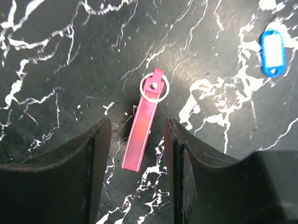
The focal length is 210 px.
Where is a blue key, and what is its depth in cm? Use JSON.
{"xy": [273, 51], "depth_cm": 20.8}
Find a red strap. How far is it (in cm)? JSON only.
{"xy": [143, 133], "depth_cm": 20.6}
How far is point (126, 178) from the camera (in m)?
0.223
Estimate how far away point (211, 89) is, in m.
0.215
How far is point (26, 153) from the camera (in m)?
0.225
